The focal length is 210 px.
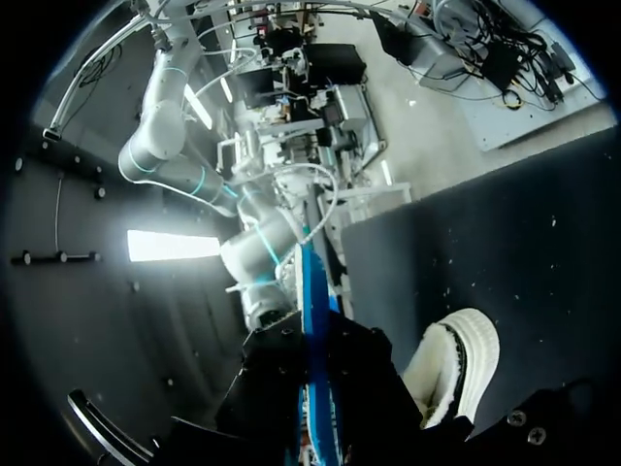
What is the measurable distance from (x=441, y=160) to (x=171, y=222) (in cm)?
352.8

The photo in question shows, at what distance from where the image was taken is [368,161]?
1.906 metres

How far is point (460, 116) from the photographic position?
2.323 feet

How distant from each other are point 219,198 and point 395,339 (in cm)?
62.8

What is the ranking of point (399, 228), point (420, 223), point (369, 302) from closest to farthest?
point (420, 223)
point (399, 228)
point (369, 302)

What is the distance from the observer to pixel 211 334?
3.290 meters

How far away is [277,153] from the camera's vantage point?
3.864 meters

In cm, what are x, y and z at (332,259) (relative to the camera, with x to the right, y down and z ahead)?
(10.5, 14.0, 137.1)

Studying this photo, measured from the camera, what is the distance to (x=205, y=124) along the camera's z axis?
11.878 ft

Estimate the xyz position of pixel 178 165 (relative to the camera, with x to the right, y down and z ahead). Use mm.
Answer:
(-357, -189, 416)

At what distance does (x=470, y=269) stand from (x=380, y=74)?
5.997ft

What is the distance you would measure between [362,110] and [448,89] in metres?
1.123

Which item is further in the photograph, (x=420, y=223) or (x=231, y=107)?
(x=231, y=107)

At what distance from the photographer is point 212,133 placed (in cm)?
397.8

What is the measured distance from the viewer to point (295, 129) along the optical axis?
189.9 centimetres

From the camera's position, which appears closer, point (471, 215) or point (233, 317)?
point (471, 215)

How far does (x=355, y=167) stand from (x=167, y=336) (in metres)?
3.451

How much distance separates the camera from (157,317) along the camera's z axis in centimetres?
206.2

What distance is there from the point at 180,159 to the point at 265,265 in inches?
14.10

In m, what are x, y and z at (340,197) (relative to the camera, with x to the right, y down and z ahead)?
(0.158, -0.278, 1.361)

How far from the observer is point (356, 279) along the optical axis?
62.5 centimetres

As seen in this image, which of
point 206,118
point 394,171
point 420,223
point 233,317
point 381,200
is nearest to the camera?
point 420,223

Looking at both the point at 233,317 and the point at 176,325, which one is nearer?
the point at 176,325
